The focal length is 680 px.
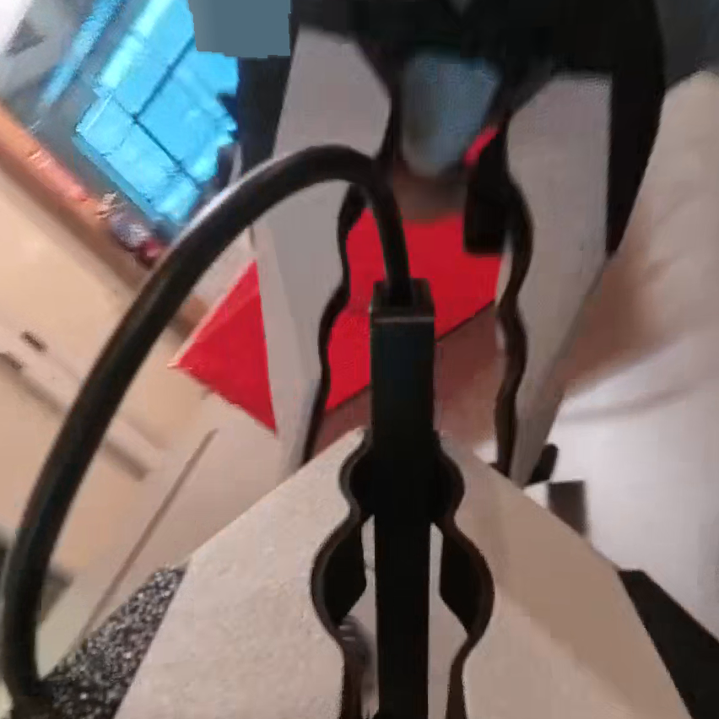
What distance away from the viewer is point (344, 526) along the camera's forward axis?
10.0 centimetres

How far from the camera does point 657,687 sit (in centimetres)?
6.9

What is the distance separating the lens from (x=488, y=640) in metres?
0.077

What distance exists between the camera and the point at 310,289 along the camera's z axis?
0.552 feet

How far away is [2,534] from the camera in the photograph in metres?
3.900

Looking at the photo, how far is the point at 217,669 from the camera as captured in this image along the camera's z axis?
0.074 metres
